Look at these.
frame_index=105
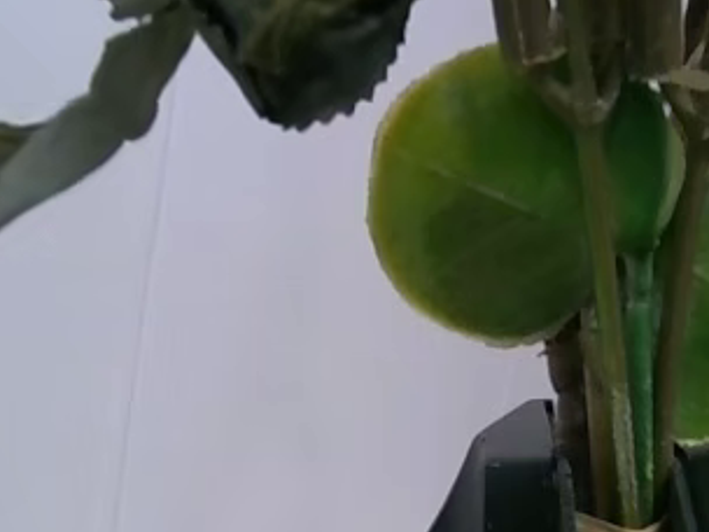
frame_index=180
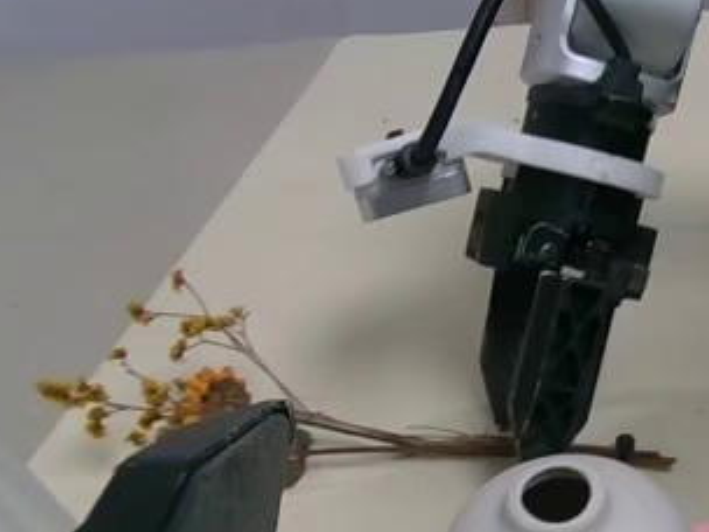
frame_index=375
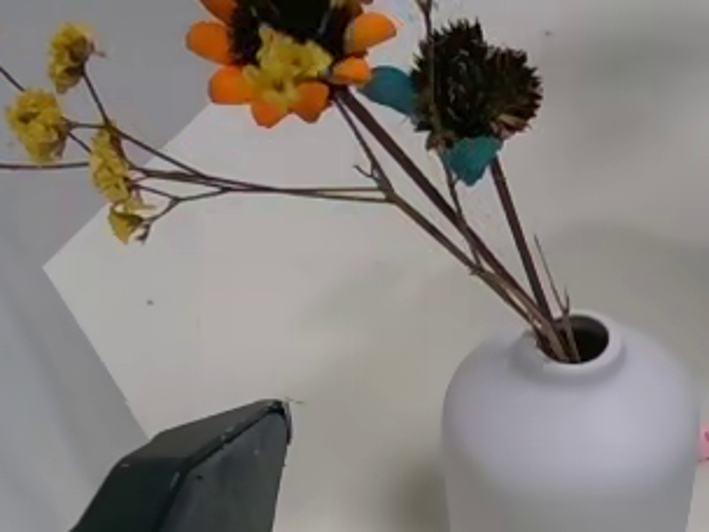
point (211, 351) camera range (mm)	383
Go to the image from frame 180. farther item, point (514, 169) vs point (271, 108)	point (271, 108)
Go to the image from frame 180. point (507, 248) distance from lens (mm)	325
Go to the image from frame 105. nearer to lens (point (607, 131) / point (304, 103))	point (607, 131)
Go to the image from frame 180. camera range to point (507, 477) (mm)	236
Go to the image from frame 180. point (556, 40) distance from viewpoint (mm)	329
